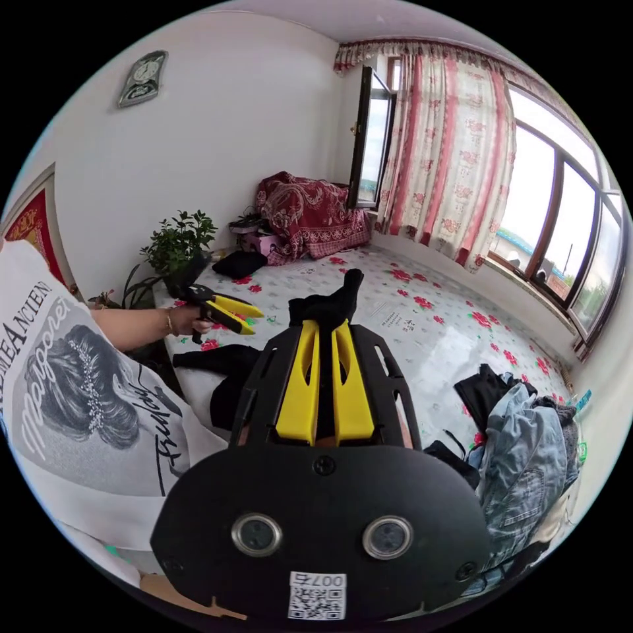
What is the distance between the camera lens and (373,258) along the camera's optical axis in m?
1.853

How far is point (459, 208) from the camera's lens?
1.266 m

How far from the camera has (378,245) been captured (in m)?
2.095

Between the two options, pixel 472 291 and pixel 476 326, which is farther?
pixel 472 291

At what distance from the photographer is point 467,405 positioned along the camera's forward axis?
2.200 feet

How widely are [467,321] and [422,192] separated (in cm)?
132.7

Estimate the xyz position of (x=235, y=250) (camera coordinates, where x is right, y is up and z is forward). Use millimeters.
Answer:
(-772, 674, 1560)

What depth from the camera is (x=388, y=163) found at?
144.8 centimetres

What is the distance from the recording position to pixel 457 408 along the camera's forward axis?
665 millimetres

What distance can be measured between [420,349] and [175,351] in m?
1.283

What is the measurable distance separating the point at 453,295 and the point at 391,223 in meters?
0.987

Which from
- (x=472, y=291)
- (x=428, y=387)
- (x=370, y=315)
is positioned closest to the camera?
(x=428, y=387)

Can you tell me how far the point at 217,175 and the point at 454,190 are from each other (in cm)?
215.9

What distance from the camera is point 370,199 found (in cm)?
192.6

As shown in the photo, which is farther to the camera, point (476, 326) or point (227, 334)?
point (476, 326)

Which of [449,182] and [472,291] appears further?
[472,291]

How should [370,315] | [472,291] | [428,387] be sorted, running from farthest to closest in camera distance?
[472,291] > [370,315] > [428,387]

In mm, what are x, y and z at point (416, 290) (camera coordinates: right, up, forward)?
(848, 281, 1456)

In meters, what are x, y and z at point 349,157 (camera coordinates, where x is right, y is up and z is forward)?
(0.373, 1.993, 1.683)

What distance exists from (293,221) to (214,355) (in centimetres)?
118.1

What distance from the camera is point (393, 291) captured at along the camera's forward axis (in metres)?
1.390

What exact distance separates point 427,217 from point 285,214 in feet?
4.603

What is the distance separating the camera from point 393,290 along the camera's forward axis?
1398mm
